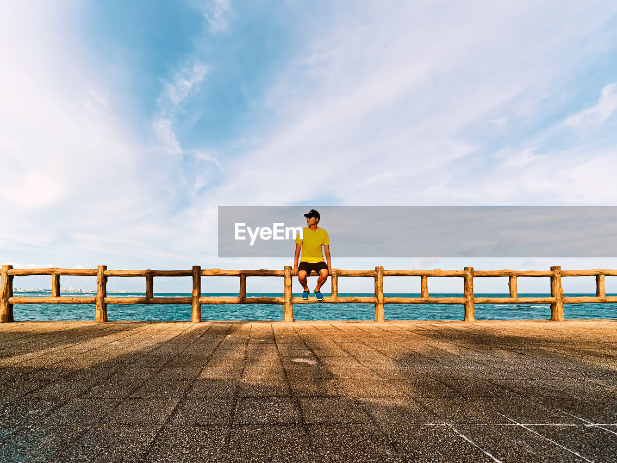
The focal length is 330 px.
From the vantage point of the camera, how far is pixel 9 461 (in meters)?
1.86

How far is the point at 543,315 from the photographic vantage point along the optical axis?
3744 cm

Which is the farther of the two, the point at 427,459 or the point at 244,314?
the point at 244,314

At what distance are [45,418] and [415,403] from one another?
2.68m

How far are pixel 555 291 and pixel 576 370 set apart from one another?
6870 millimetres

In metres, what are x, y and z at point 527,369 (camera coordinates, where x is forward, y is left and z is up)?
(3.54, -2.43, -1.53)

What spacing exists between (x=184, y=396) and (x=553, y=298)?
10.1 m

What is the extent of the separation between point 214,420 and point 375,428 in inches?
42.9

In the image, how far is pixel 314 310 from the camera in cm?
4697

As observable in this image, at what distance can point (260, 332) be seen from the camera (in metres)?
6.43

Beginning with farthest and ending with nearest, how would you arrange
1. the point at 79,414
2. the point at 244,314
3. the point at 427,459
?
1. the point at 244,314
2. the point at 79,414
3. the point at 427,459

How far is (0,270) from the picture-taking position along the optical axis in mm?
8741

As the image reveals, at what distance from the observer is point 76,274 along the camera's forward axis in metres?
8.90

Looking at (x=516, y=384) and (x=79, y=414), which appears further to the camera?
(x=516, y=384)

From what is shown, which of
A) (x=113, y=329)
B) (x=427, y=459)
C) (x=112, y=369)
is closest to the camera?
(x=427, y=459)

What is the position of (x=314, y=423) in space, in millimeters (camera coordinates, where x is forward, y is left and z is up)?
(2217, -45, -1299)

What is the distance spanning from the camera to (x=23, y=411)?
8.30 feet

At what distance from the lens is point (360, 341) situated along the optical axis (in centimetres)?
526

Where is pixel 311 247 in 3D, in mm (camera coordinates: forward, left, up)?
(6877, -83, -351)

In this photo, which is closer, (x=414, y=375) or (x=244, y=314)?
(x=414, y=375)

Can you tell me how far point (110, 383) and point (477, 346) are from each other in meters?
4.76

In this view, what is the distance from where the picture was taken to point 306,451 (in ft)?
6.10

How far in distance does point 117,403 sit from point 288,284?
19.5ft
